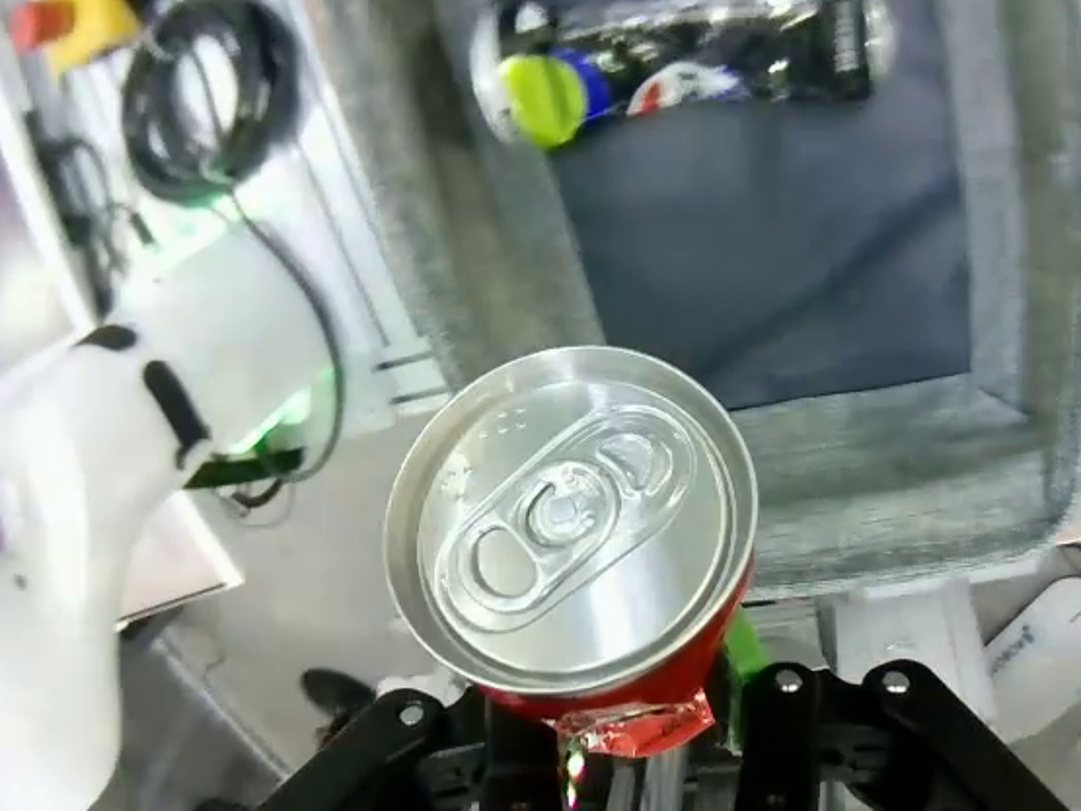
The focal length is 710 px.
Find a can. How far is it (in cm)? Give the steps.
Pixel: (573, 509)
Edge pixels: (498, 699), (649, 357)
Apparent size = sqrt((649 - 498)**2 + (699 - 357)**2) = 374 px
Real size ~ 5.5 cm
Depth = focal length * real size / apparent size = 710 * 5.5 / 374 = 10.4 cm
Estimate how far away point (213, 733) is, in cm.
235.5
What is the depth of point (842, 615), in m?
1.532
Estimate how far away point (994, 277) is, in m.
0.258
